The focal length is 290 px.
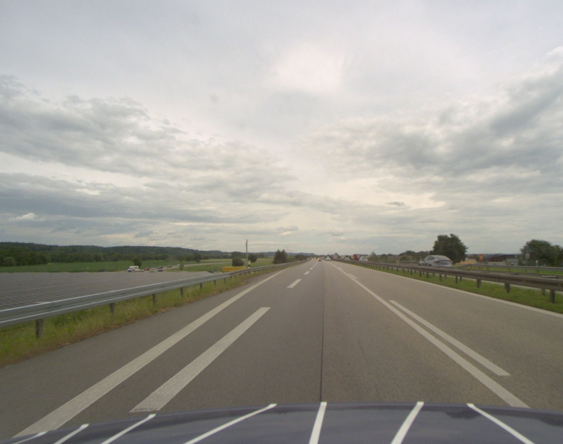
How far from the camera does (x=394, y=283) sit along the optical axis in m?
15.0

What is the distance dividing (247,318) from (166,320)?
2.27 metres

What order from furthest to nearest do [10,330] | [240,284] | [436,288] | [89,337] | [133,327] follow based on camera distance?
[240,284] → [436,288] → [133,327] → [89,337] → [10,330]

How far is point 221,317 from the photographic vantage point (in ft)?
26.9

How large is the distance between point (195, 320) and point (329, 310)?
3.86 m

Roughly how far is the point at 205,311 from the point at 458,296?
351 inches

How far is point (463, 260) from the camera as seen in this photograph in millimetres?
19464

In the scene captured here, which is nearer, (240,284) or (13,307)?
(240,284)

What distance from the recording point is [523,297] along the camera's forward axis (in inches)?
327

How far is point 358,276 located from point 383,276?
1.94 m

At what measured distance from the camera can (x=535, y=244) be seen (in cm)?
6069

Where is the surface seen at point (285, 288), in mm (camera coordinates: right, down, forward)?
(285, 3619, 15468)

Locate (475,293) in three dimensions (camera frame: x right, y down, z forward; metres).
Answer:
(7.48, 2.70, 9.76)

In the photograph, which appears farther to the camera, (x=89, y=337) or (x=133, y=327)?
(x=133, y=327)

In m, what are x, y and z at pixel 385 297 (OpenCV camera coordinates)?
(4.03, 2.88, 10.23)

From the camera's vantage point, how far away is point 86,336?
21.3 ft

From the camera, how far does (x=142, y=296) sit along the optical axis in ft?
30.2

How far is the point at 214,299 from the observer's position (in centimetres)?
1208

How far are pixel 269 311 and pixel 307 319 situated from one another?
1710 millimetres

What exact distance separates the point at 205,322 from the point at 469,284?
1250cm

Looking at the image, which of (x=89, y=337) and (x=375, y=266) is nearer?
(x=89, y=337)

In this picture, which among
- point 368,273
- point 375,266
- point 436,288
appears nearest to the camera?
point 436,288

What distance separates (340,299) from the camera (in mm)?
10383
